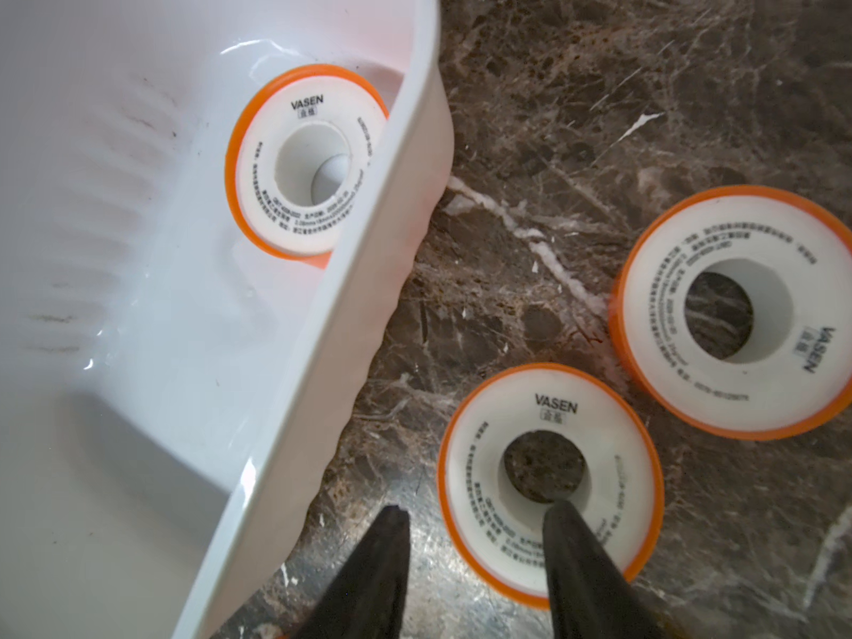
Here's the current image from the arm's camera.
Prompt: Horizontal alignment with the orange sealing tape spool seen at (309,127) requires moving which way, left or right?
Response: left

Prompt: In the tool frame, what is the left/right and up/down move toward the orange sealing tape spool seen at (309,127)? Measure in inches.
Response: 2.7 in left, 3.4 in up

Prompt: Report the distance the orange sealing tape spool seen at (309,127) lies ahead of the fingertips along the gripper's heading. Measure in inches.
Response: 3.7 in

